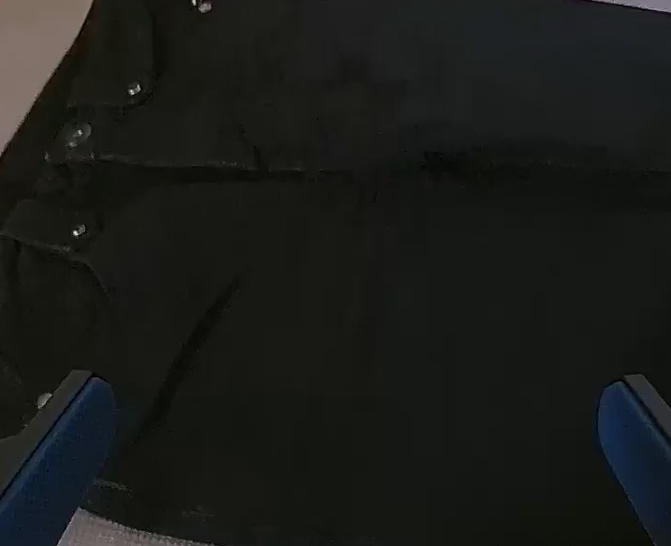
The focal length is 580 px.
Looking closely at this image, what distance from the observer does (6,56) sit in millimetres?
405

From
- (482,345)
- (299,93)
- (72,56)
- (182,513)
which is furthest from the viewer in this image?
(72,56)

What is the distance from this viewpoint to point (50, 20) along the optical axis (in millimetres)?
427

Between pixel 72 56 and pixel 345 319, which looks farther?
pixel 72 56

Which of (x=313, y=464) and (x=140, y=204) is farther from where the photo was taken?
(x=140, y=204)

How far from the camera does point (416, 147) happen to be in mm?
297

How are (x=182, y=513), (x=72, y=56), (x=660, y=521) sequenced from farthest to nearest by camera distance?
(x=72, y=56), (x=182, y=513), (x=660, y=521)

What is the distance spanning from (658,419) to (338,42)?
0.330 metres

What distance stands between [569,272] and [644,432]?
187 millimetres

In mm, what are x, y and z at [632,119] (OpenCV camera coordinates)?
(182, -90, 312)

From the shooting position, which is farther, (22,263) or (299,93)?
(299,93)

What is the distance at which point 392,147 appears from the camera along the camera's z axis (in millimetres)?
298

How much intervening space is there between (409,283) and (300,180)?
8.1 centimetres

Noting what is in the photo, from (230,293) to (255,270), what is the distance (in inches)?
0.65

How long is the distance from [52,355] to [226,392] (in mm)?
87

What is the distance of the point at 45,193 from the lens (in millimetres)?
301

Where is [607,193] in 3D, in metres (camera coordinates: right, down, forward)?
(0.147, -0.040, 0.287)

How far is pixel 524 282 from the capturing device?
26.5 centimetres

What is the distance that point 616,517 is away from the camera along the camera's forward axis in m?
0.205

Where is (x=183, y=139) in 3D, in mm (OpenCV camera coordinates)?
(-86, -74, 312)

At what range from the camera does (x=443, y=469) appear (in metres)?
0.223

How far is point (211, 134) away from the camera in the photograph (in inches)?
12.30

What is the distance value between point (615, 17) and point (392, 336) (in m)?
0.317
